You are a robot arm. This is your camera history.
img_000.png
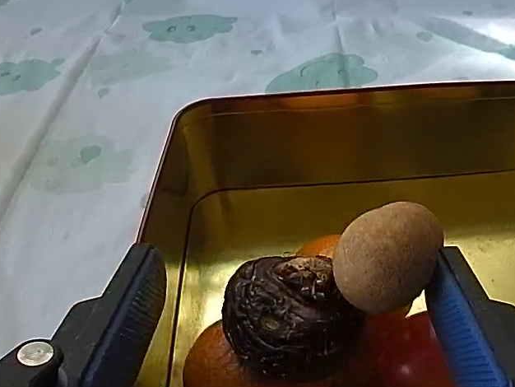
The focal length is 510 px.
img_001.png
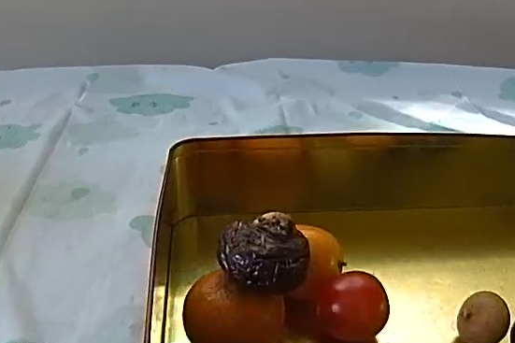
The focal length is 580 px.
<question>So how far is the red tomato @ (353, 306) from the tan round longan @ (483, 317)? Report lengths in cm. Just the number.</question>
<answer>5.9</answer>
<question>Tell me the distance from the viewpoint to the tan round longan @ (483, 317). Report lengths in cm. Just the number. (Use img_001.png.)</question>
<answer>22.5</answer>
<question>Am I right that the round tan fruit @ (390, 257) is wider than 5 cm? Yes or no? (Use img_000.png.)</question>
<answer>No</answer>
